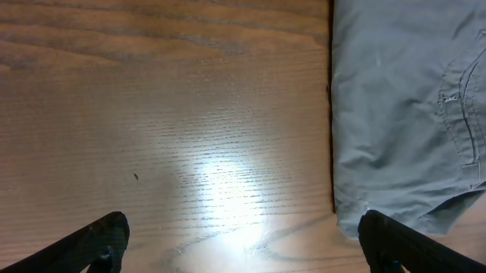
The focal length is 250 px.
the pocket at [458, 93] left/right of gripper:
right
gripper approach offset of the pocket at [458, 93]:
7.2 inches
